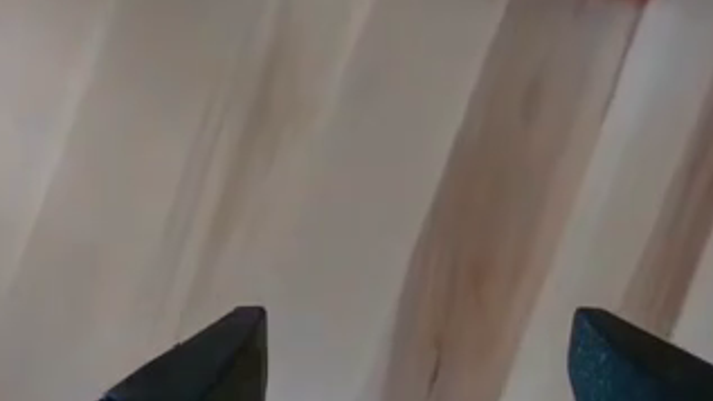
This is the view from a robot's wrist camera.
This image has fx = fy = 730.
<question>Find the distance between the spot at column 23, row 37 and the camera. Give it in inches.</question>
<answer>Looks like 10.9 in.</answer>
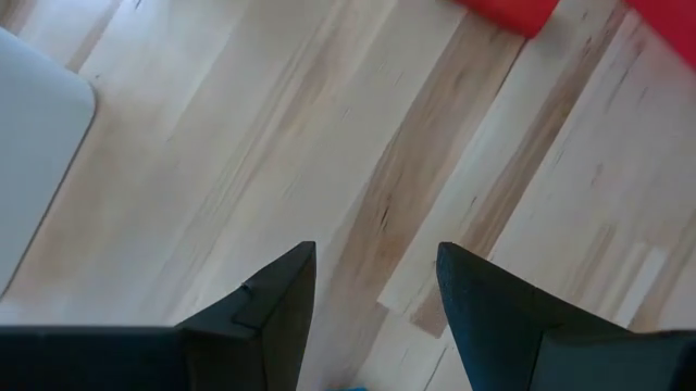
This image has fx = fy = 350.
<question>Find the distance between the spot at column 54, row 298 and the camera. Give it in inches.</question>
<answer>Looks like 9.5 in.</answer>
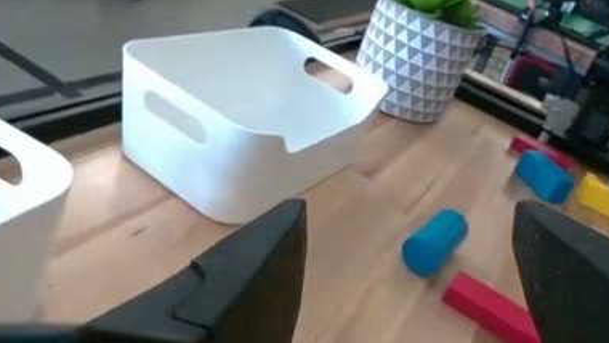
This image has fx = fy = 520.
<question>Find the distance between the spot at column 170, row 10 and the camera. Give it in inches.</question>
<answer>Looks like 128.8 in.</answer>
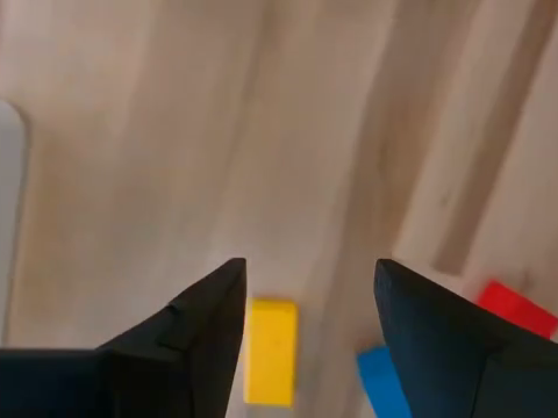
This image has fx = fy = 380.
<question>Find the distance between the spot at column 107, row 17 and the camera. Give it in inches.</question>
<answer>Looks like 8.8 in.</answer>
